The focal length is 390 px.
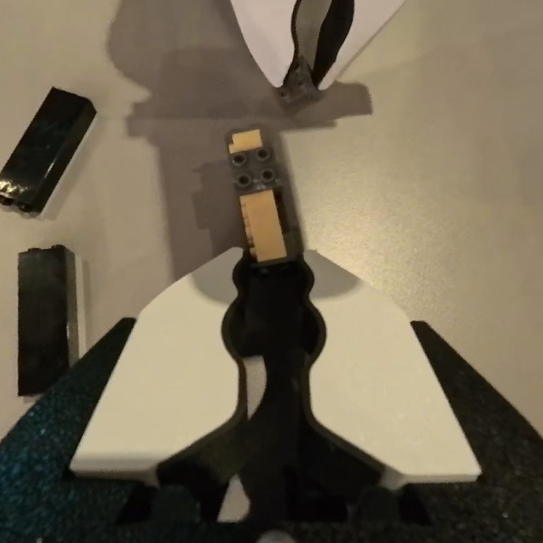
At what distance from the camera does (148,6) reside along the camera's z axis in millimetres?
180

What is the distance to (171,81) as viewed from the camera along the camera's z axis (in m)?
0.17

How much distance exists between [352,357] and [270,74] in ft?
0.38

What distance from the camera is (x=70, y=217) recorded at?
0.15m

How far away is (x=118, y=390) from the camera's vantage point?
0.249 ft

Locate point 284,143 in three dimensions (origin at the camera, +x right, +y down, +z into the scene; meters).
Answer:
(0.006, -0.052, 0.163)

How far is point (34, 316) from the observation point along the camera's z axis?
0.422ft

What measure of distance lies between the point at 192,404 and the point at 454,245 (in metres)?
0.12

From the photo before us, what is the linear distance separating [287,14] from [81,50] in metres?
0.10

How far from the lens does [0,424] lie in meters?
0.13

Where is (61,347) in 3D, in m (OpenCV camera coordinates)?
(-0.067, 0.025, 0.126)

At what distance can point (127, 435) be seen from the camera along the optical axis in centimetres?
6.7

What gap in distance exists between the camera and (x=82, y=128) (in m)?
0.16

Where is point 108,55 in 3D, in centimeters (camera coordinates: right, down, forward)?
(-7.0, -9.2, 17.1)

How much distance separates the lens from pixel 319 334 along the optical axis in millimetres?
92

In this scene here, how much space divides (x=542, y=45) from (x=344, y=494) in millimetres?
216
